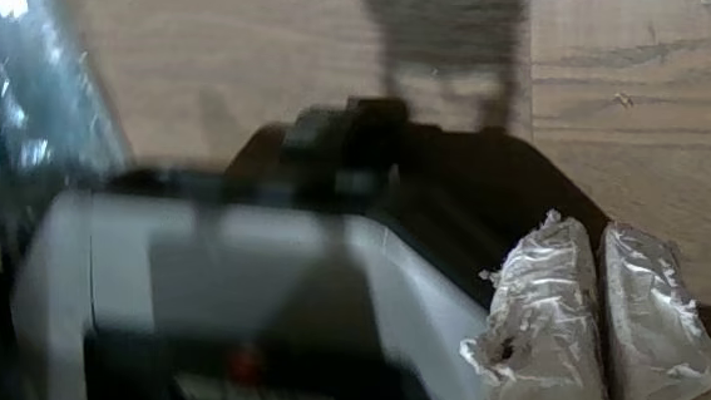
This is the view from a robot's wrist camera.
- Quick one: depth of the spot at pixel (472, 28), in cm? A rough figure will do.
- About 70 cm.
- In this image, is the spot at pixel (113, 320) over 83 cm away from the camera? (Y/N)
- N.
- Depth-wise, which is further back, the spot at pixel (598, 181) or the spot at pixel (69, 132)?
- The spot at pixel (69, 132).
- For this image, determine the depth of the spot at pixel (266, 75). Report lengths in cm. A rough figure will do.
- About 81 cm.
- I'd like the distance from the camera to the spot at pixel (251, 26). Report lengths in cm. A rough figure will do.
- About 79 cm.
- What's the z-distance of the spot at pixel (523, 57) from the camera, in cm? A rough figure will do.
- About 69 cm.
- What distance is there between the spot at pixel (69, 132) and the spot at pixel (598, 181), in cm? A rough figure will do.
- About 53 cm.
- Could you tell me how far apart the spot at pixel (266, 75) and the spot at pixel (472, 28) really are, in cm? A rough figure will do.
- About 21 cm.
